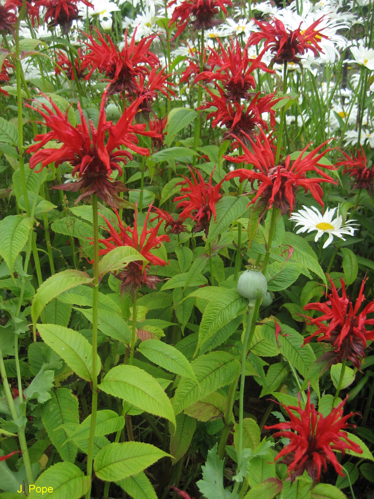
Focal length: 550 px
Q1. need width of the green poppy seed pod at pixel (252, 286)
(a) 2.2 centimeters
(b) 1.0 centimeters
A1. (a) 2.2 centimeters

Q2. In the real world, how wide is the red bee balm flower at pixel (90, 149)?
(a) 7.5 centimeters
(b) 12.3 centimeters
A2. (a) 7.5 centimeters

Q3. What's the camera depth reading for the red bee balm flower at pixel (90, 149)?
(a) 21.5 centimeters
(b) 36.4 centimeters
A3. (b) 36.4 centimeters

